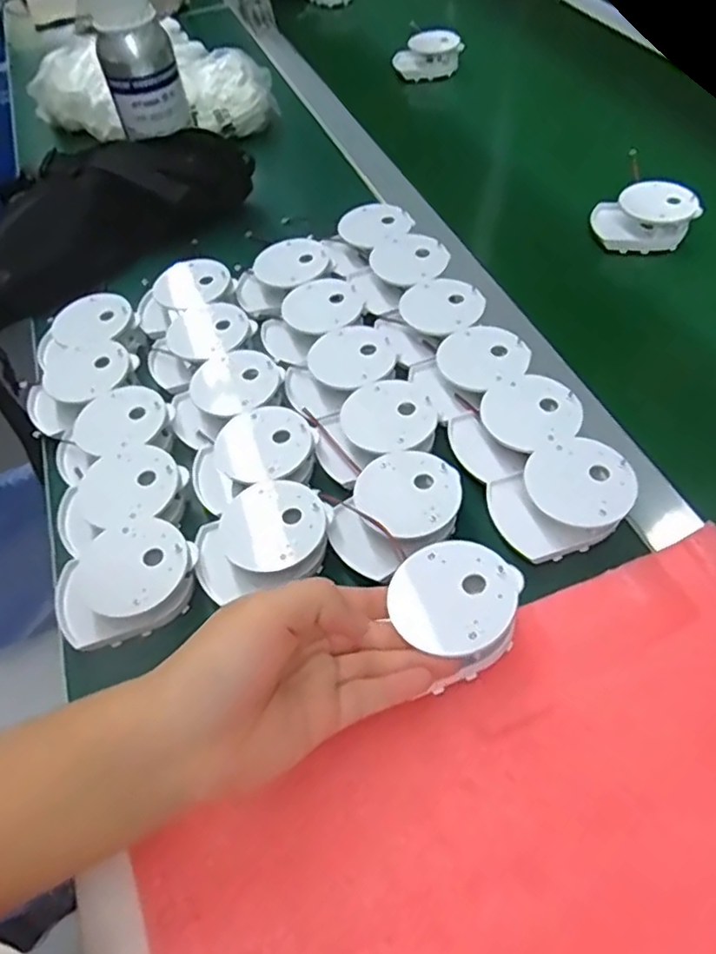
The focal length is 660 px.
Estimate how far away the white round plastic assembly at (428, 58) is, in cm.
83.6
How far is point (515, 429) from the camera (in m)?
0.418
